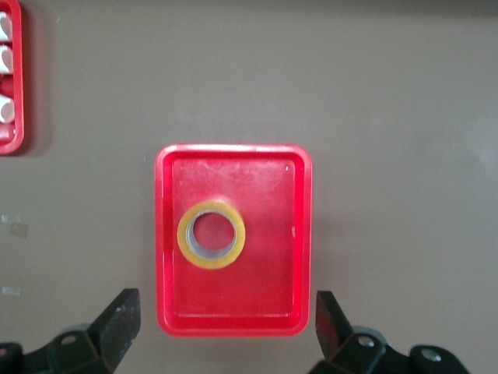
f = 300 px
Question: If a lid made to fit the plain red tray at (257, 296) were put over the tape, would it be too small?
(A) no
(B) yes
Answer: (A)

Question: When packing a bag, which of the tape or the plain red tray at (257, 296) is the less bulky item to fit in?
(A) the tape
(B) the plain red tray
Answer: (A)

